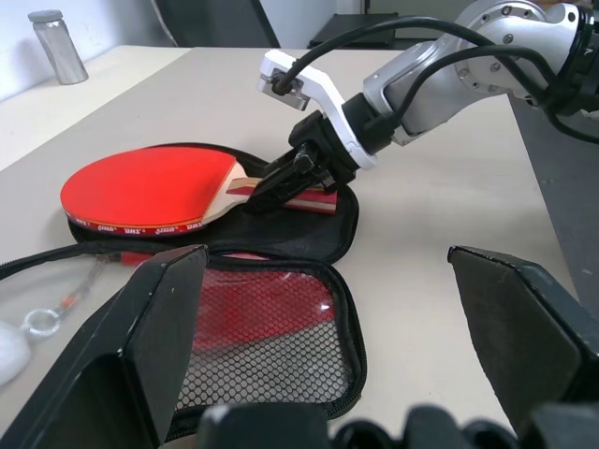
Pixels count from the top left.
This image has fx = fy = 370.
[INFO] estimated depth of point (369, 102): 0.28 m
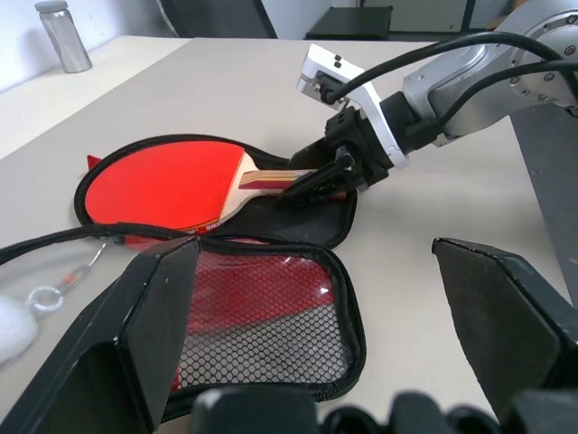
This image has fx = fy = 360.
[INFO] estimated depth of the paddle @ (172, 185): 0.36 m
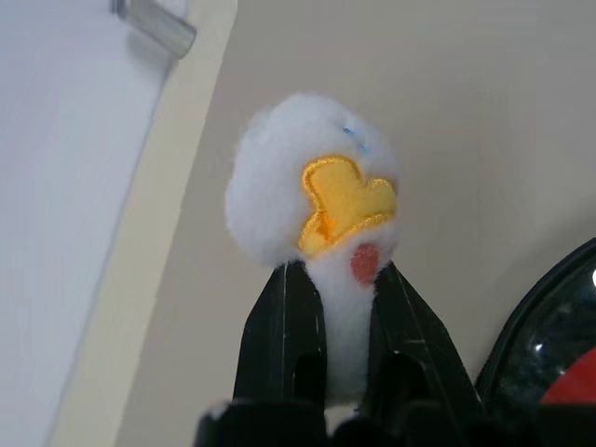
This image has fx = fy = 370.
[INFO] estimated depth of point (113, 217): 0.60 m
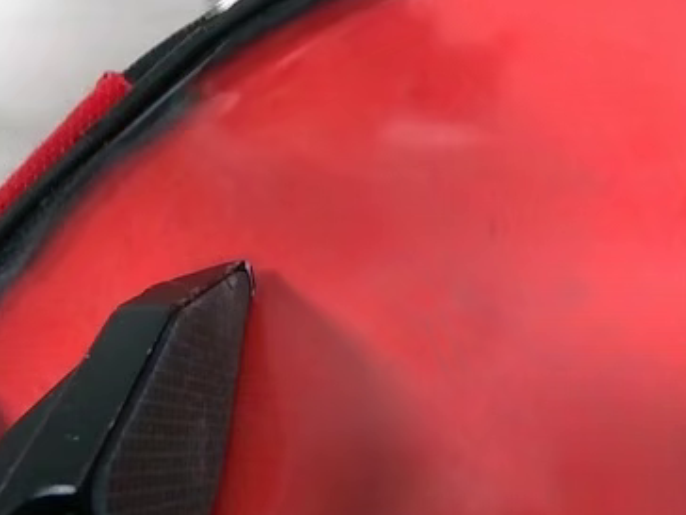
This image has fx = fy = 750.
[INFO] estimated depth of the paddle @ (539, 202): 0.11 m
